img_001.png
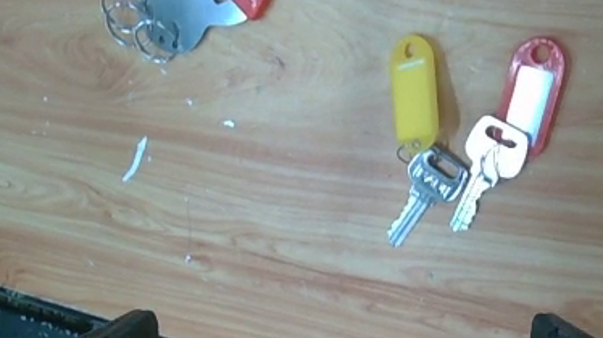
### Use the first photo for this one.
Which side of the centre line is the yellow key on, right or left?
right

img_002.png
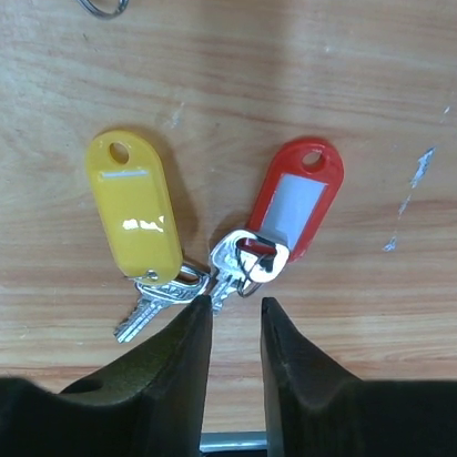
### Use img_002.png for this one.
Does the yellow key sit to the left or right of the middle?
left

